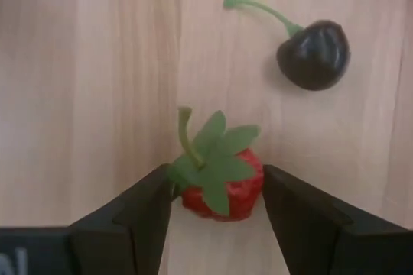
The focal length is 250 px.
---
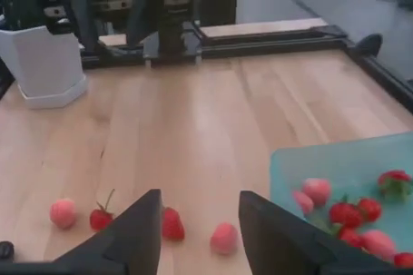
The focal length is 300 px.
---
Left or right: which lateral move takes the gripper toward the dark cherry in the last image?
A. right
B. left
B.

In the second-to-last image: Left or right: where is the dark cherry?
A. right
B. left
A.

